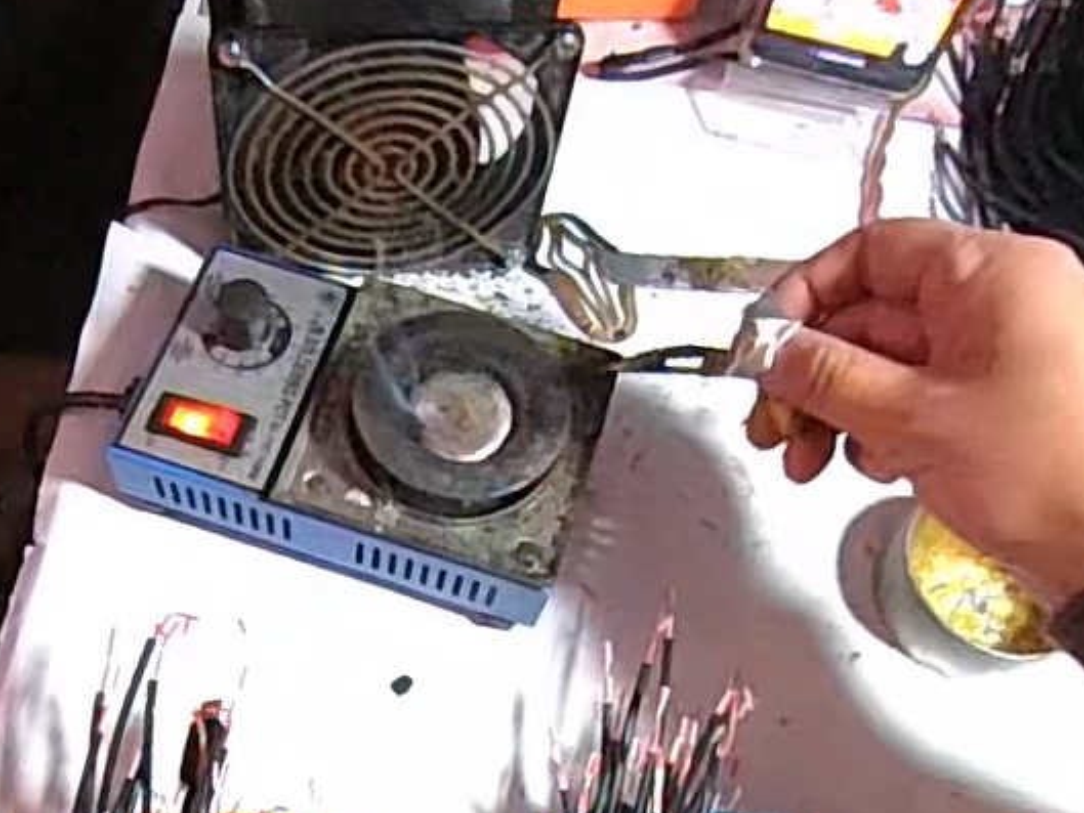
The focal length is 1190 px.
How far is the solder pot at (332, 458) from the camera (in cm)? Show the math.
Endpoints: (145, 375), (577, 520)
True size ≈ 15.4 cm
Size in the image = √((577 - 145)² + (520 - 375)²) = 456 px
Depth = focal length · true size / size in the image = 1190 · 15.4 / 456 = 40.2 cm
